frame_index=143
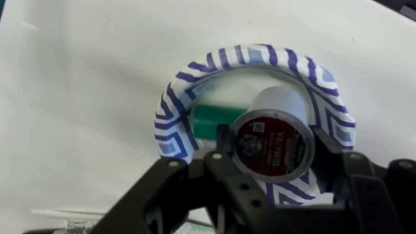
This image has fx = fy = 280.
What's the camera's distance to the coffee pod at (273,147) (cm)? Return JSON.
{"estimate_cm": 16.6}
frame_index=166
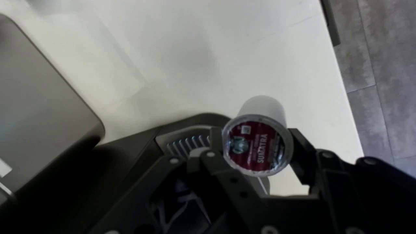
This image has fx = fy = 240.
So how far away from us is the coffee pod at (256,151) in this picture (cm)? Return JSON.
{"estimate_cm": 15.6}
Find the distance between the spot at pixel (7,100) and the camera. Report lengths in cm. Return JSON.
{"estimate_cm": 30.9}
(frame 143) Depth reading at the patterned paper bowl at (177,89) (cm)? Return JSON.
{"estimate_cm": 20.0}
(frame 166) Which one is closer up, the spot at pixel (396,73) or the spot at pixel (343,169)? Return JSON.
{"estimate": "spot at pixel (343,169)"}
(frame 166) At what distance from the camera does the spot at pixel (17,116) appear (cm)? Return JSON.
{"estimate_cm": 31.1}
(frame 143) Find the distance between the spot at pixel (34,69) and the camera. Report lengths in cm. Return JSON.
{"estimate_cm": 24.8}
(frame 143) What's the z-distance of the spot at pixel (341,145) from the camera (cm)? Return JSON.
{"estimate_cm": 20.7}
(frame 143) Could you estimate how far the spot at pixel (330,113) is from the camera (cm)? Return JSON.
{"estimate_cm": 20.3}
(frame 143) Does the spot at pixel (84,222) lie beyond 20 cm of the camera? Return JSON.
{"estimate": true}
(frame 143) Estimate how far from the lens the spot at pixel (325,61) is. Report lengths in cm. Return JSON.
{"estimate_cm": 21.2}
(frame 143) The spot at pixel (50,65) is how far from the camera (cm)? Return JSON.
{"estimate_cm": 24.4}
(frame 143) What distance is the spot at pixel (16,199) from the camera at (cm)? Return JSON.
{"estimate_cm": 33.4}
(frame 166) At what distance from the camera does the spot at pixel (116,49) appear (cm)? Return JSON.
{"estimate_cm": 34.0}
